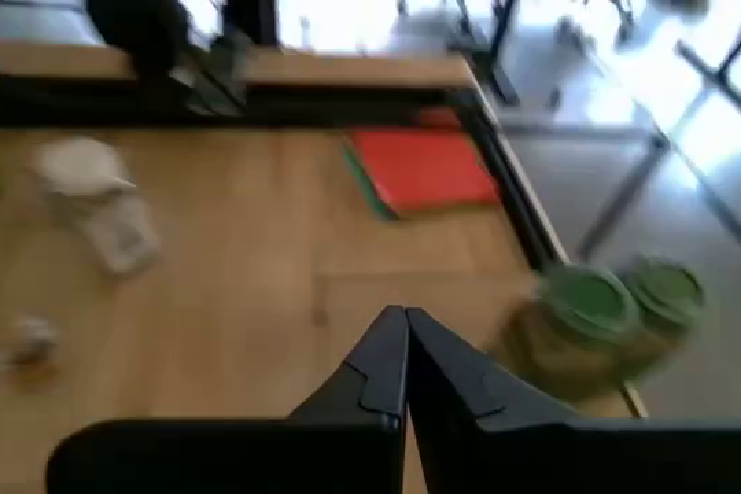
Does the green jars at pixel 609,323 appear on the left or right relative to the tool tip?
A: left B: right
=> B
Is the green jars at pixel 609,323 still farther away than 6 in along the line the tool tip is pointing?
A: No B: Yes
=> A
